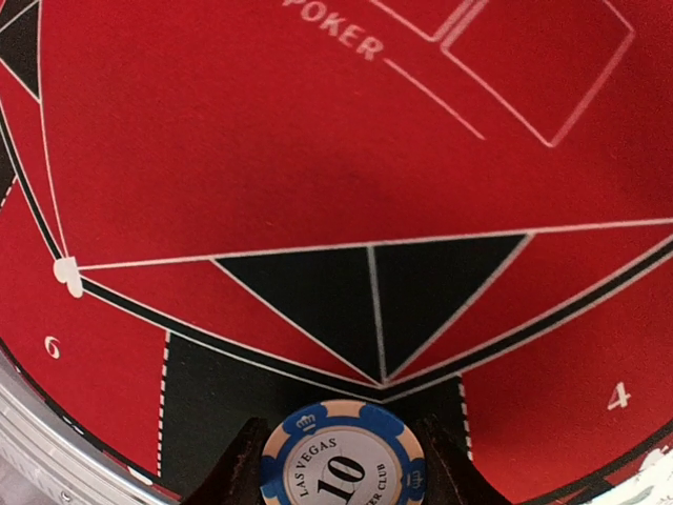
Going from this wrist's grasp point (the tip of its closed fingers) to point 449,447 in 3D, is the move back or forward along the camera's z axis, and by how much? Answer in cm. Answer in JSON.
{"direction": "back", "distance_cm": 2.1}

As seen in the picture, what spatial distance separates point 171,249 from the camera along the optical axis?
0.093 m

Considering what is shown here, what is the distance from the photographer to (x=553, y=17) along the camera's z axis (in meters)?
0.063

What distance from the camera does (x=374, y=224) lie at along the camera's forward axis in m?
0.084

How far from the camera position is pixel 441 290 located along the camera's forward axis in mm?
86

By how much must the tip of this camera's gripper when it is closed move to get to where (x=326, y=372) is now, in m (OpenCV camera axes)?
(-0.005, -0.018, 0.004)

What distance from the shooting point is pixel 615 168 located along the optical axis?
71 millimetres

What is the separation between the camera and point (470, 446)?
0.100 meters

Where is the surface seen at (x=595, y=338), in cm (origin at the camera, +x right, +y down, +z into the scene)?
(7.5, 2.6, 8.4)

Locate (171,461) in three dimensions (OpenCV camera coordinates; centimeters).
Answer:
(-7.1, 9.0, 12.3)

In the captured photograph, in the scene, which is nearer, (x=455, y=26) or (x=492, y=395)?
(x=455, y=26)

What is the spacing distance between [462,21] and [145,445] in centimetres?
18.4

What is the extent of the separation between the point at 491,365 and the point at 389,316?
0.110ft

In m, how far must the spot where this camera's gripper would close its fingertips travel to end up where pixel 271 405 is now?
0.025

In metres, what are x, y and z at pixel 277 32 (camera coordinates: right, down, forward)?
(-0.015, -0.052, 0.073)

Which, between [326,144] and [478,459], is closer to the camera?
[326,144]

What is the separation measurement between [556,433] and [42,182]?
0.197 m

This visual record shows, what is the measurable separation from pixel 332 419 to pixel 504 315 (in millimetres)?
51

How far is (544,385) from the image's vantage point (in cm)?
9.0

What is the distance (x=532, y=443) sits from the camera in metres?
0.097

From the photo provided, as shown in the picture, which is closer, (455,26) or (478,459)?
(455,26)

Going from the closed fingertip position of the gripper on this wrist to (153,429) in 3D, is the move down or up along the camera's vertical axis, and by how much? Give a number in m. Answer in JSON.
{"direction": "down", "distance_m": 0.020}

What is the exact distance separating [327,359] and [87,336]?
3.62 inches

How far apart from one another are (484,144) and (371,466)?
0.080 metres

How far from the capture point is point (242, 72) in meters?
0.077
